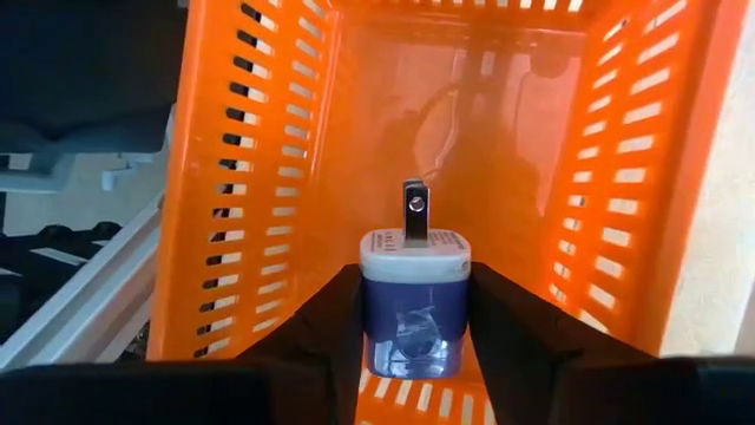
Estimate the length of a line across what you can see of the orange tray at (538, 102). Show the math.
Actual size ~ 11.9 cm
Opposite edges: (170, 179), (700, 179)
Size in the image = 700 - 170 = 530 px
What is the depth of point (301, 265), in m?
0.152
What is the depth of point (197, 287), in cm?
11.2
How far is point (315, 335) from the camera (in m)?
0.066
